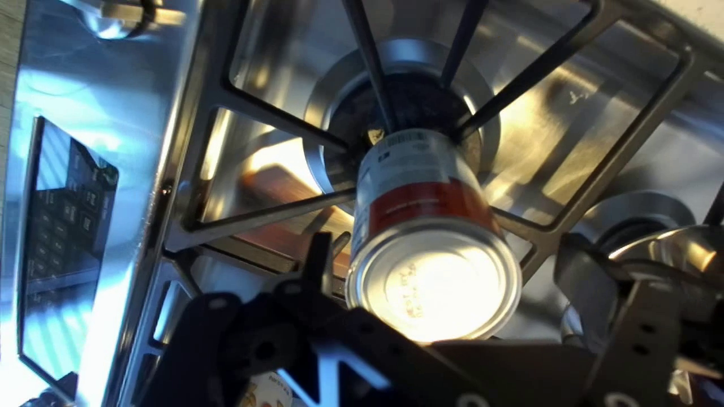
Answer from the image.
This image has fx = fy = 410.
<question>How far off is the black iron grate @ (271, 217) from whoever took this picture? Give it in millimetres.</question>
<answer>It's 293 mm away.</answer>
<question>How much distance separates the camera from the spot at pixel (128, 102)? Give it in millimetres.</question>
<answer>Roughly 284 mm from the viewpoint.</answer>
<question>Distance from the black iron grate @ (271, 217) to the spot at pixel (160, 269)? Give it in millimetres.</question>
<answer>Approximately 109 mm.</answer>
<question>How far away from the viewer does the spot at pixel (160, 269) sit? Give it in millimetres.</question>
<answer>The camera is 326 mm from the spot at pixel (160, 269).</answer>
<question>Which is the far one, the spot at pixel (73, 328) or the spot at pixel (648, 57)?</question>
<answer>It would be the spot at pixel (73, 328).</answer>
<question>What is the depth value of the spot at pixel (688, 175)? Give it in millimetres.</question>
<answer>Maybe 337 mm.</answer>
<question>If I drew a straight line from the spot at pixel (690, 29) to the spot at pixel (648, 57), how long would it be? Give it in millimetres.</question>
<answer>The distance is about 56 mm.</answer>
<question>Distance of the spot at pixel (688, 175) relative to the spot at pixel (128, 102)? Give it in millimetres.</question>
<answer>I get 430 mm.</answer>
